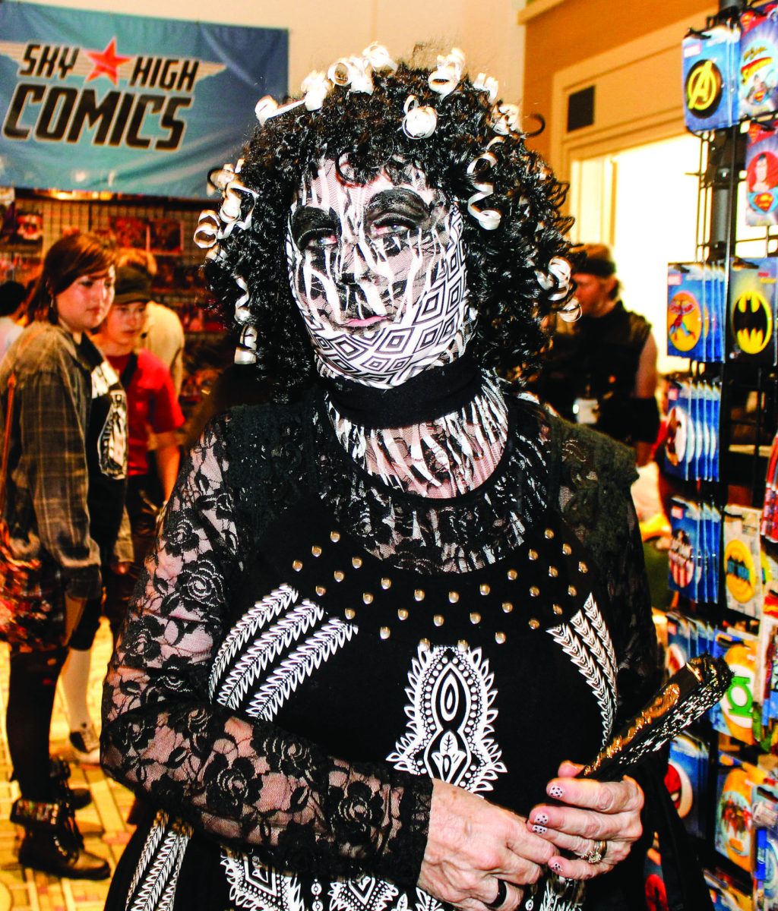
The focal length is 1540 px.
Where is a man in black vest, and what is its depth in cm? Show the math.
Pixel: (603, 359)
Opposite edges: (583, 246), (637, 463)
Apparent span = √((637 - 583)² + (463 - 246)²) = 224 px
True span ≈ 53.8 cm
Distance = focal length × true span / apparent span = 1540 × 53.8 / 224 = 369.9 cm
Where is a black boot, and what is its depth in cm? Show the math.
Pixel: (55, 842)
Opposite edges: (14, 802), (105, 878)
Apparent span = √((105 - 14)² + (878 - 802)²) = 119 px
True span ≈ 21.4 cm
Distance = focal length × true span / apparent span = 1540 × 21.4 / 119 = 276.9 cm
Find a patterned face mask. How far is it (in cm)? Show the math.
Pixel: (377, 275)
Opposite edges: (333, 162), (409, 377)
Apparent span = √((409 - 333)² + (377 - 162)²) = 228 px
True span ≈ 22.8 cm
Distance = focal length × true span / apparent span = 1540 × 22.8 / 228 = 154.0 cm
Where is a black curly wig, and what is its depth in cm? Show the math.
Pixel: (391, 151)
Opposite edges: (224, 231), (567, 219)
Apparent span = √((567 - 224)² + (231 - 219)²) = 343 px
True span ≈ 36.4 cm
Distance = focal length × true span / apparent span = 1540 × 36.4 / 343 = 163.4 cm
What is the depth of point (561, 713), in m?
1.523
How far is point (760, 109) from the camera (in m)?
2.040
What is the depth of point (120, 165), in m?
5.051
